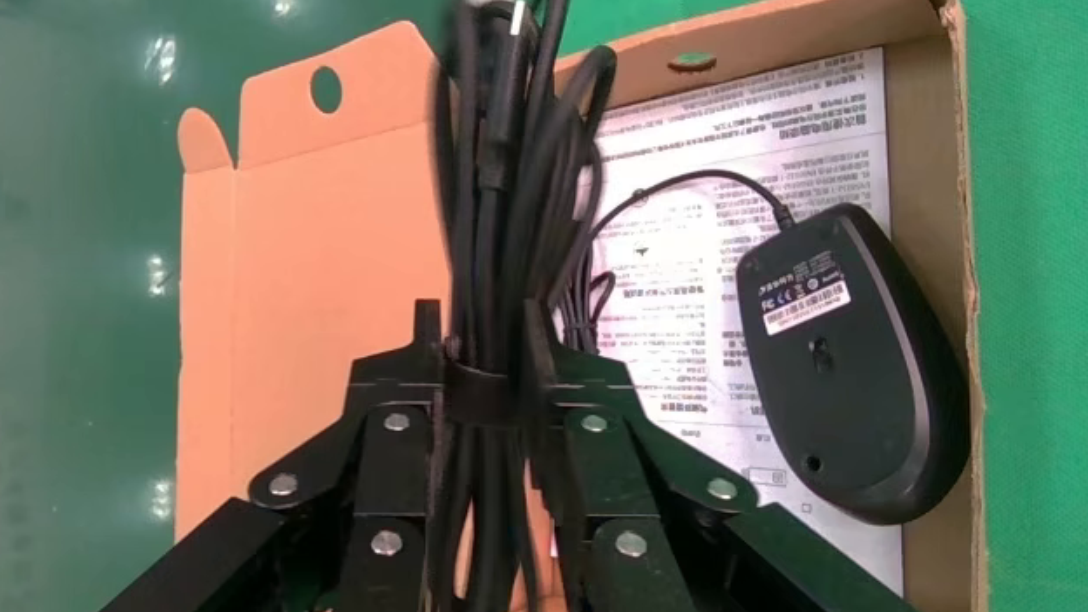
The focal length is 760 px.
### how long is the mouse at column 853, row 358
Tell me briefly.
Somewhere around 0.106 m.

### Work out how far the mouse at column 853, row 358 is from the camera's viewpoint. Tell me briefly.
0.254 m, roughly.

